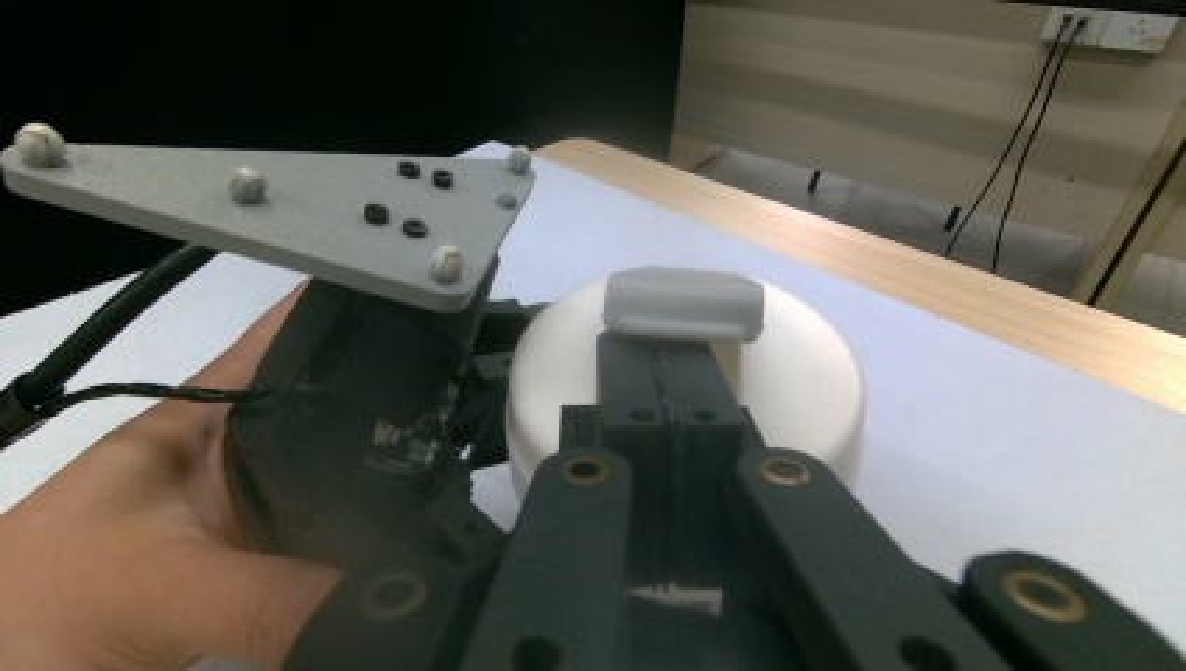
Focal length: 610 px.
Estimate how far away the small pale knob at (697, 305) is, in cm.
10.3
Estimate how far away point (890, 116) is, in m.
1.298
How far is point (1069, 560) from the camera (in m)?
0.216
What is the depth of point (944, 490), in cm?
24.1
